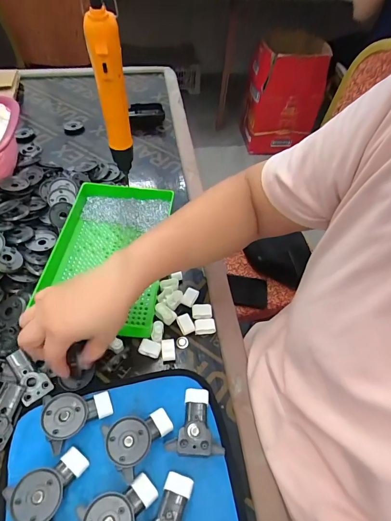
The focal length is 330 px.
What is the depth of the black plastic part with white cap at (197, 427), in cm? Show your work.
Edges: (194, 388), (194, 456)
True size ~ 7.1 cm
Apparent size = 456 - 388 = 68 px
Depth = focal length * true size / apparent size = 330 * 7.1 / 68 = 34.5 cm
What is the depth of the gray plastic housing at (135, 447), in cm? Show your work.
Edges: (109, 458), (171, 420)
True size ~ 7.2 cm
Apparent size = sqrt((171 - 109)**2 + (458 - 420)**2) = 73 px
Depth = focal length * true size / apparent size = 330 * 7.2 / 73 = 32.5 cm
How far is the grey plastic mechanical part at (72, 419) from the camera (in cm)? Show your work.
Edges: (46, 437), (107, 391)
True size ~ 7.9 cm
Apparent size = sqrt((107 - 46)**2 + (437 - 391)**2) = 76 px
Depth = focal length * true size / apparent size = 330 * 7.9 / 76 = 34.3 cm
